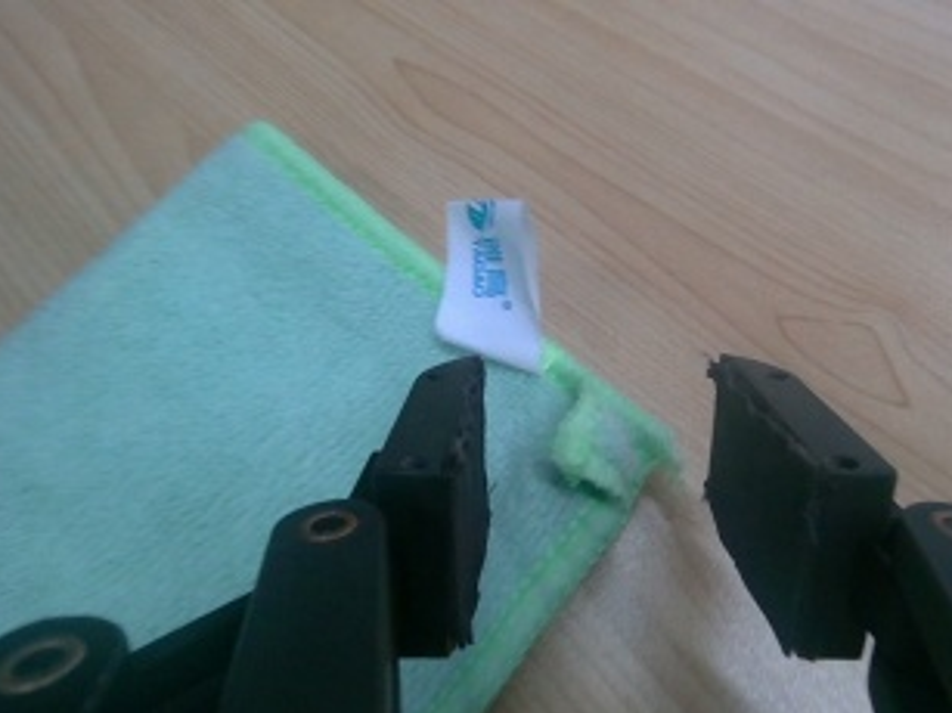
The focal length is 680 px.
the small white care label near 491,314 measured width: 2.1 cm.
